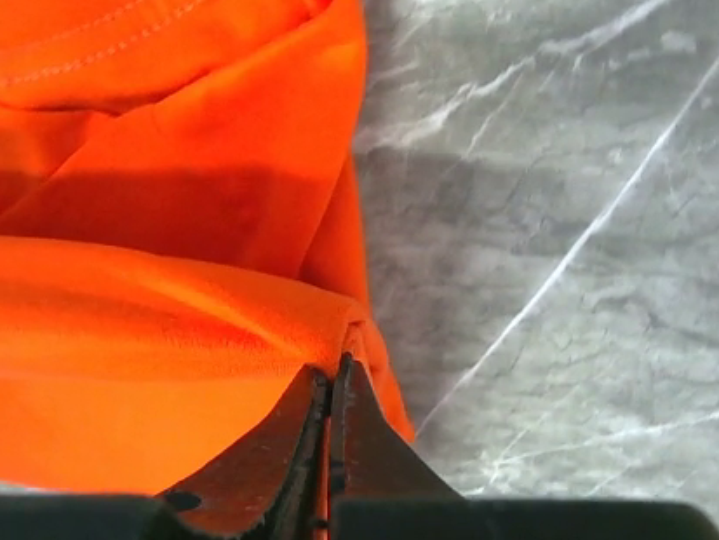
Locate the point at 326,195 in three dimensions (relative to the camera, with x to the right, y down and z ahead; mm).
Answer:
(-10, -22, 207)

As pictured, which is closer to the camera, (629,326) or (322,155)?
(322,155)

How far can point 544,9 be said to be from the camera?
18.0 centimetres

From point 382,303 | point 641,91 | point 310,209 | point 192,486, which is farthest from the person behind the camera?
point 382,303

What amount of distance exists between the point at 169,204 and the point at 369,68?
78mm

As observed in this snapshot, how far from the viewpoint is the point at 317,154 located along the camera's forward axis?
202mm

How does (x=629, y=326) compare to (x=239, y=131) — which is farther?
(x=629, y=326)

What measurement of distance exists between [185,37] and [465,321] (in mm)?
131

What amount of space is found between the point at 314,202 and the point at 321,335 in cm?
7.6

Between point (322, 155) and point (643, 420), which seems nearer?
point (322, 155)

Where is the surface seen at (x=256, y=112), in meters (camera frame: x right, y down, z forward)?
(-0.030, -0.046, 0.201)

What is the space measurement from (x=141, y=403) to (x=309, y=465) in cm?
16.0

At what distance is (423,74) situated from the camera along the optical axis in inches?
7.75

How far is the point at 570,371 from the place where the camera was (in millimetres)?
247

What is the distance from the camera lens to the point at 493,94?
196 mm

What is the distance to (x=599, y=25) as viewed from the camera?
179 mm

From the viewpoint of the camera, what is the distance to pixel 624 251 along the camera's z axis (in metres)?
0.214

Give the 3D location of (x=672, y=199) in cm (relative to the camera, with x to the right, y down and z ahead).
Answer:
(9.2, -2.1, 20.1)

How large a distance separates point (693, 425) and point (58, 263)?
8.67 inches

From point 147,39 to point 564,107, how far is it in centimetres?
12.2

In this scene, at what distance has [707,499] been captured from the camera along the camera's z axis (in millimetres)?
268

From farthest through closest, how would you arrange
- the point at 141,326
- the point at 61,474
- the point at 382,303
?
the point at 61,474, the point at 382,303, the point at 141,326

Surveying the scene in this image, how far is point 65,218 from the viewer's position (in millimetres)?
233
